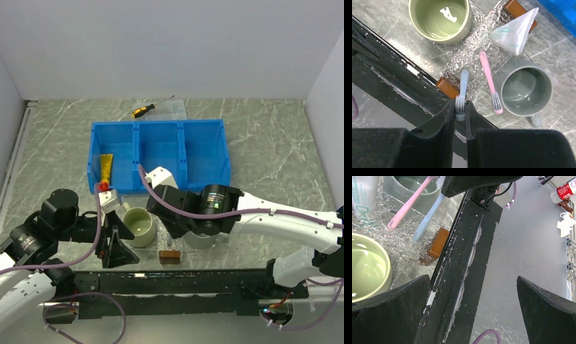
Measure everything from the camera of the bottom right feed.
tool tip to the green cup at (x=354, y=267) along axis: 71mm.
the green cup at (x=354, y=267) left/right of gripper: Left.
